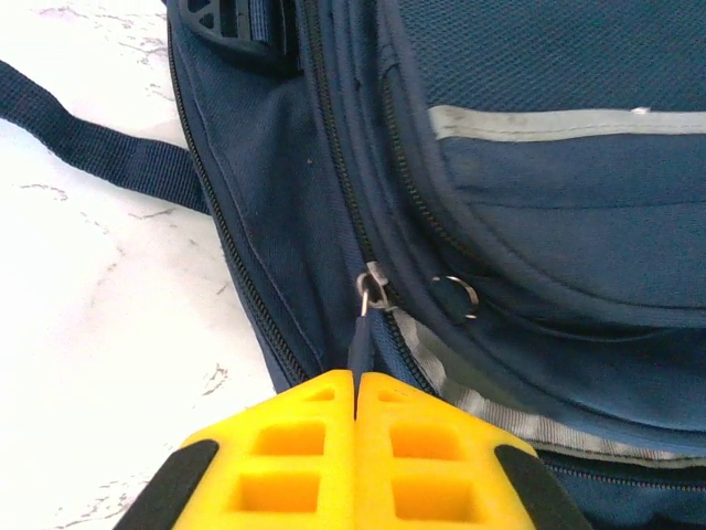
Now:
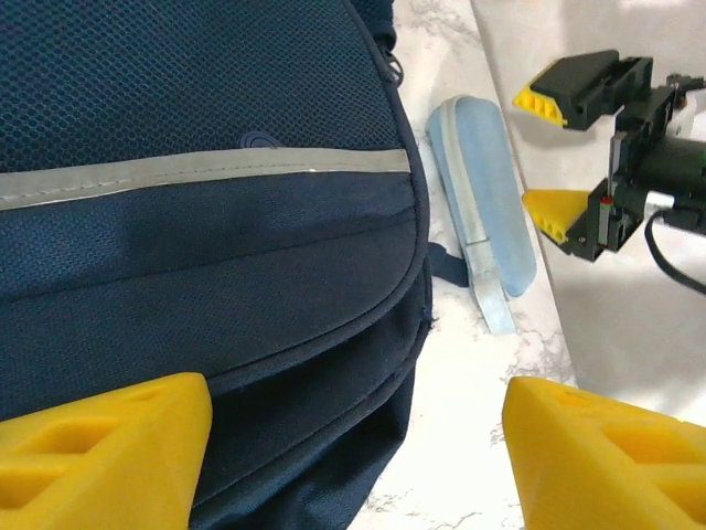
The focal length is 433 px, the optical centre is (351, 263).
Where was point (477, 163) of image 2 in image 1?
out of view
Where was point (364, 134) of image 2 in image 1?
out of view
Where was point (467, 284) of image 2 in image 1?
out of view
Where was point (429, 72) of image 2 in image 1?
out of view
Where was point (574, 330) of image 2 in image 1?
out of view
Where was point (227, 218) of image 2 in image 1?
out of view
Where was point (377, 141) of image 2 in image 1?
out of view
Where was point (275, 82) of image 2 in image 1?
out of view
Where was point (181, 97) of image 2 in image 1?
out of view
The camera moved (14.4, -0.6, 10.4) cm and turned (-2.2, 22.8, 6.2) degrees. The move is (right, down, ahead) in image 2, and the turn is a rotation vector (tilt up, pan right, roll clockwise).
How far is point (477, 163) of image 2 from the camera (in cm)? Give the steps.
Same point in image 1: out of view, so can't triangulate
Depth ≈ 34.8 cm
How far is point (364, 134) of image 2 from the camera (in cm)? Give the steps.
Same point in image 1: out of view, so can't triangulate
Depth ≈ 16.0 cm
